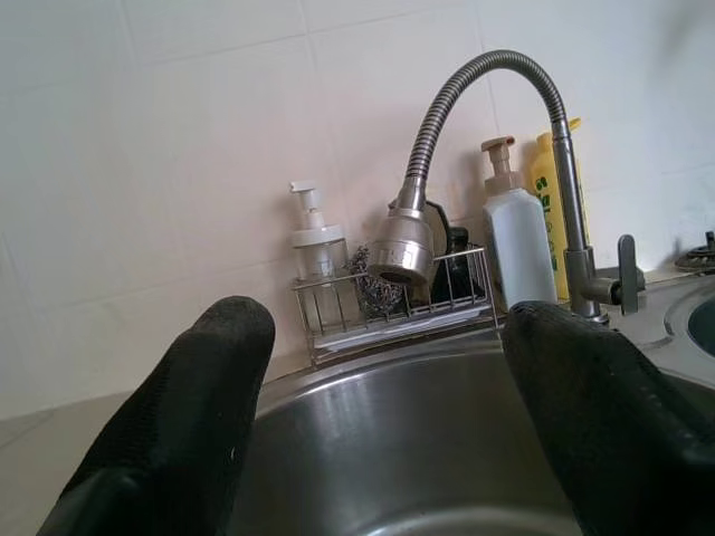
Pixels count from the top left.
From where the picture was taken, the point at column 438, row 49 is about 50.6 cm away.
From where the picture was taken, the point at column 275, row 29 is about 49.3 cm away.
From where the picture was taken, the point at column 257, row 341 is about 9.3 cm away.
